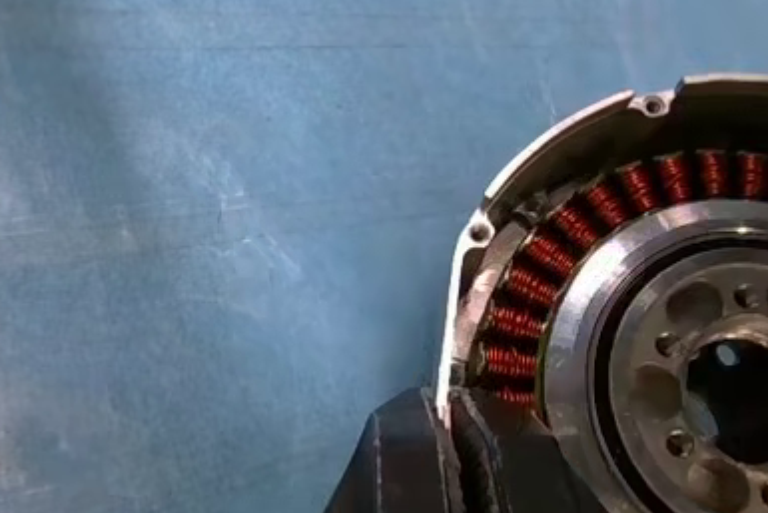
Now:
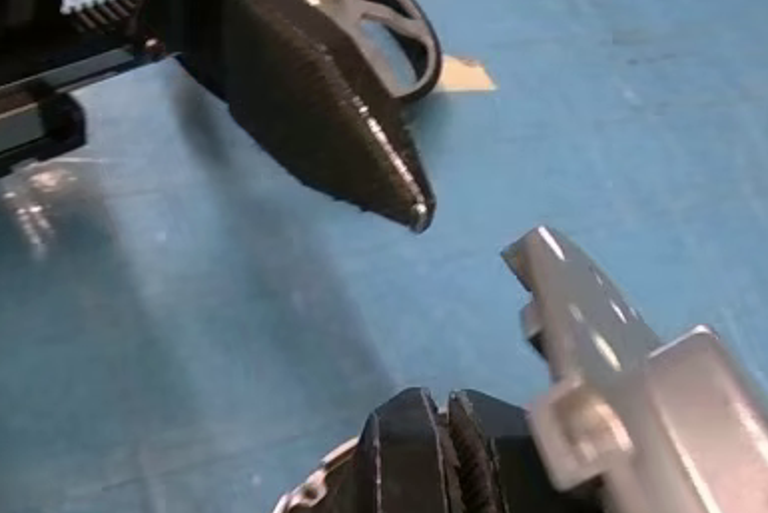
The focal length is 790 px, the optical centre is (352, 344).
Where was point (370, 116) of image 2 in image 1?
out of view
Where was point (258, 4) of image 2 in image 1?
out of view
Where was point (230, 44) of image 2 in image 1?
out of view
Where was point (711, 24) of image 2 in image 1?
out of view
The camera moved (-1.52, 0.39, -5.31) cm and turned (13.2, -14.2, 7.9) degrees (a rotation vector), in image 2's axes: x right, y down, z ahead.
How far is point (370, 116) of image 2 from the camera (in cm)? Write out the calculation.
Match in image 1: out of view, so can't triangulate
Estimated depth ~ 11.9 cm
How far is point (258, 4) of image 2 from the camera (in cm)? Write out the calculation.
Match in image 1: out of view, so can't triangulate
Estimated depth ~ 12.7 cm
